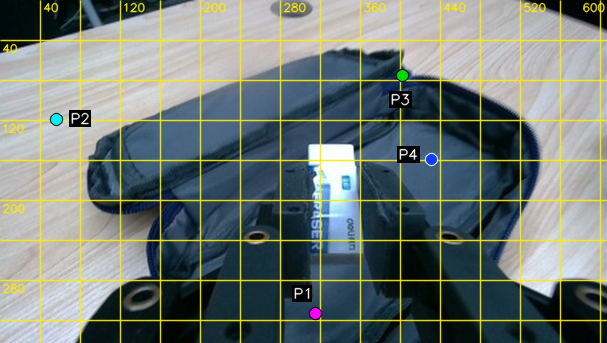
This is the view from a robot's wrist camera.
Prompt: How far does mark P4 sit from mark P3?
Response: 64 mm

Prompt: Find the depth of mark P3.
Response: 221 mm

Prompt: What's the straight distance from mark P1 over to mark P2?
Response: 245 mm

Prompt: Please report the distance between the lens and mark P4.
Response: 208 mm

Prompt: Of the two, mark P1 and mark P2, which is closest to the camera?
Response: Mark P1

